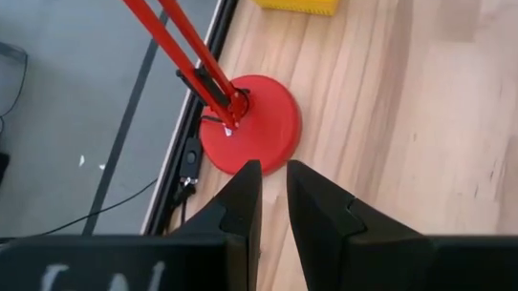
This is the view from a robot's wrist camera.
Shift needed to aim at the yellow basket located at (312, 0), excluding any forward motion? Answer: Right 7.4cm / up 6.8cm
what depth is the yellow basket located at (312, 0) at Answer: Approximately 40.6cm
